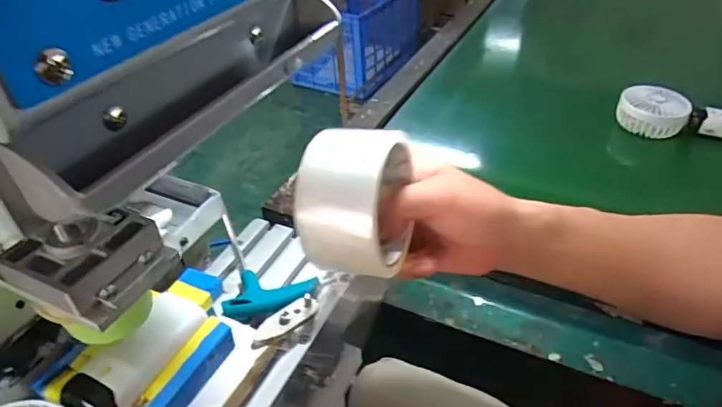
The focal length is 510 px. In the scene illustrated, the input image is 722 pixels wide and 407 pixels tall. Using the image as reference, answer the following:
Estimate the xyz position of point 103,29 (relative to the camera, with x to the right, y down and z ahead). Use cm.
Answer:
(-7.5, -5.1, 14.7)

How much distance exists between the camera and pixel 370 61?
7.626 ft

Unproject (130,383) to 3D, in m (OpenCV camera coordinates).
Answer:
(-0.143, 0.112, 0.315)

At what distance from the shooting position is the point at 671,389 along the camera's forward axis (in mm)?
591

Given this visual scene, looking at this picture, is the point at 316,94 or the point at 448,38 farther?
the point at 316,94

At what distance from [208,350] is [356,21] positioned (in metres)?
2.053

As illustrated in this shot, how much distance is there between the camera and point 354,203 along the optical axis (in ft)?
1.008

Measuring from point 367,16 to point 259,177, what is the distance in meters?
0.940

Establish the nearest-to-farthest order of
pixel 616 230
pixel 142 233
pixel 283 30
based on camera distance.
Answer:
1. pixel 283 30
2. pixel 142 233
3. pixel 616 230

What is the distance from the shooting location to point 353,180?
0.304 m

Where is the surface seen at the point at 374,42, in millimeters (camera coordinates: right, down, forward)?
(69, -791, 2487)

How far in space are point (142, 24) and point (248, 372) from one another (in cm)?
26.8

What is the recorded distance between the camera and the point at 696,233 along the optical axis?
0.400 meters

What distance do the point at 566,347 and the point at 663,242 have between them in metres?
0.292

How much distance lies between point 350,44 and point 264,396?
1.973m

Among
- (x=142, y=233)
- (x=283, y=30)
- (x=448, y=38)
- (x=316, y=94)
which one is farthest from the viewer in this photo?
(x=316, y=94)

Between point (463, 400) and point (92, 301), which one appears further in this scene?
point (463, 400)

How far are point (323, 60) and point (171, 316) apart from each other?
2149 millimetres

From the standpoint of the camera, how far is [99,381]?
1.025 feet

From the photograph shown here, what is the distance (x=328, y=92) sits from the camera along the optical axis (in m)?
2.421

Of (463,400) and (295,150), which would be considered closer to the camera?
(463,400)

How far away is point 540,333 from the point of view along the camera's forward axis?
2.159ft

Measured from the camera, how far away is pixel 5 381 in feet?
1.052
